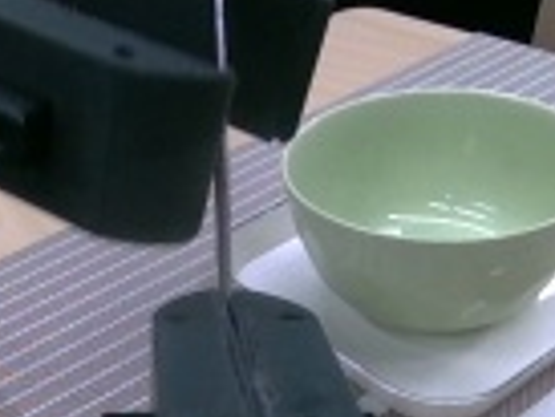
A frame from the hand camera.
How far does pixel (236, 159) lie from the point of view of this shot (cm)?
Approx. 51.1 cm

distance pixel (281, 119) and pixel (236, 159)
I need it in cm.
Approx. 35.0 cm

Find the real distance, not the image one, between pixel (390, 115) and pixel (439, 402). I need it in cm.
Approx. 14.2 cm

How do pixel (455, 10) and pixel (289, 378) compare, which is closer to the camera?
Pixel (289, 378)

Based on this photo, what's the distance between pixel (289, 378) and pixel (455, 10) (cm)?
Approx. 134.5 cm

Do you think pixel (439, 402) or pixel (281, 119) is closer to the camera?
Pixel (281, 119)

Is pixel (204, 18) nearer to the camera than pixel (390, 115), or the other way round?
Pixel (204, 18)

